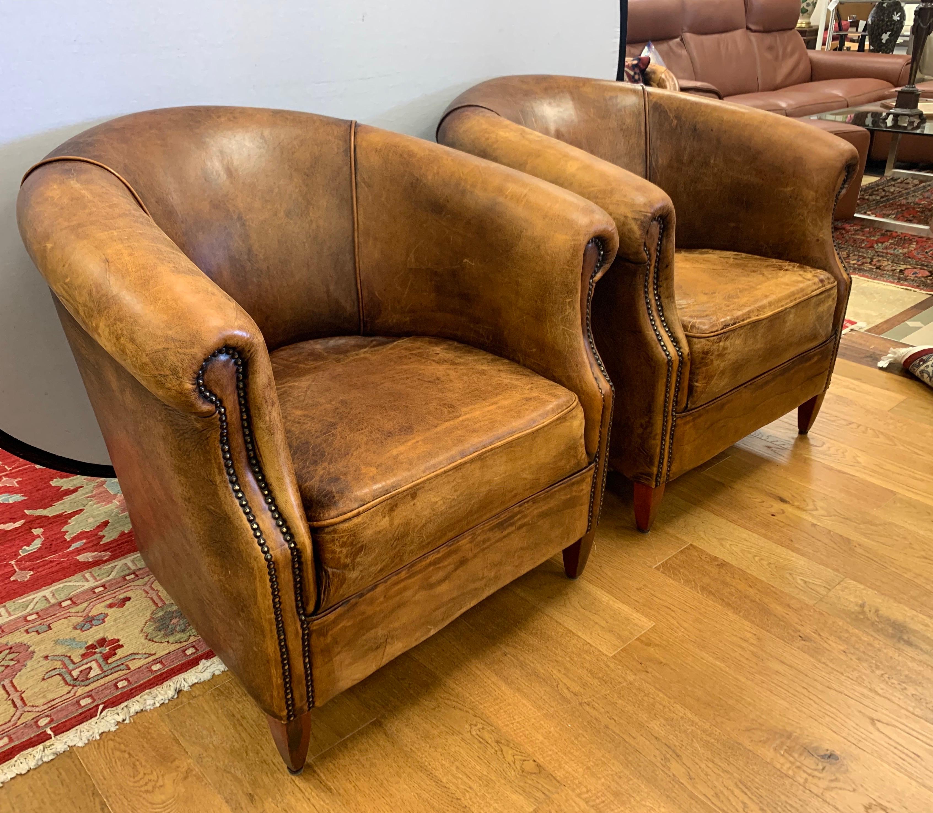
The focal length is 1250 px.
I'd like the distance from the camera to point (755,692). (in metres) 1.903 m
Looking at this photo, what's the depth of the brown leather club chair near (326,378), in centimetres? 193.5 cm
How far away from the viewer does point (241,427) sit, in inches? 61.2 in
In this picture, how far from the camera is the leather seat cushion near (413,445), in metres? 1.747 m
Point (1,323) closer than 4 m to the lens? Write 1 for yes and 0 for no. 1
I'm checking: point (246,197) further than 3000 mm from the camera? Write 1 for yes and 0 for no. 0
